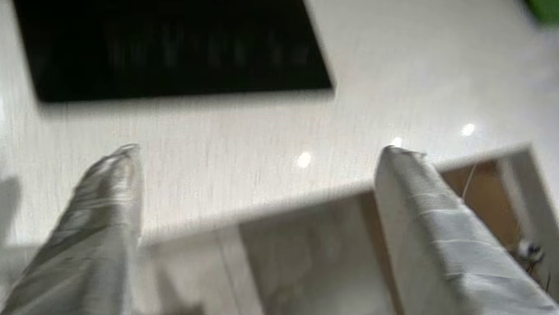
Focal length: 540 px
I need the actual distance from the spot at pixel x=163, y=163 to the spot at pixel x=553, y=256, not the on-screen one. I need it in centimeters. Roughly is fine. 57
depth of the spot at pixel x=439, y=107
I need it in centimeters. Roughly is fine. 69
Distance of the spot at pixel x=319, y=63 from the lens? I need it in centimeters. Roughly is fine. 56
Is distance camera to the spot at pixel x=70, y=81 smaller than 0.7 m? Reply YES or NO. YES
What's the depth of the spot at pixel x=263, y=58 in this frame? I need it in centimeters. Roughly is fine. 51
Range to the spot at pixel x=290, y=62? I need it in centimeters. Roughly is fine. 53
